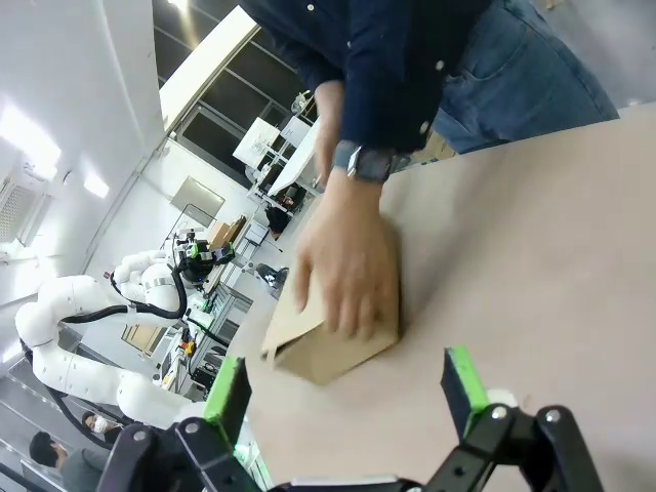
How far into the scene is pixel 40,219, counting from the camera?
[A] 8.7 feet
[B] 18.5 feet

[A] 8.7 feet

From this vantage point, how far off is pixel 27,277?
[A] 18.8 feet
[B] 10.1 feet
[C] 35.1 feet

[B] 10.1 feet

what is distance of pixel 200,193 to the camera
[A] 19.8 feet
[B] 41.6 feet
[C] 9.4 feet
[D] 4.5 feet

[A] 19.8 feet

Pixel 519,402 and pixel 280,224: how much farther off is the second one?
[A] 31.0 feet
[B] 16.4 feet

[B] 16.4 feet

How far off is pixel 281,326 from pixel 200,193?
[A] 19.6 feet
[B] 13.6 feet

[A] 19.6 feet

